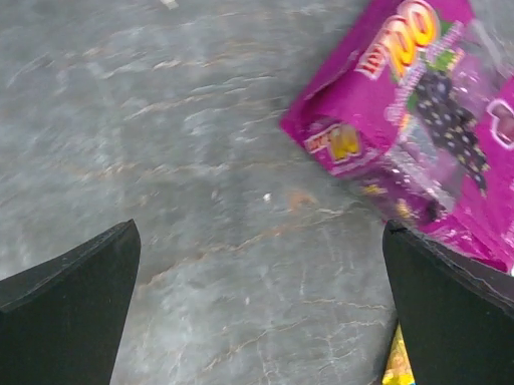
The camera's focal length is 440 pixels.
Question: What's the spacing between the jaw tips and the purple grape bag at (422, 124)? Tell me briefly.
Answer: Straight-line range from the fingertips to the purple grape bag at (422, 124): 14.1 cm.

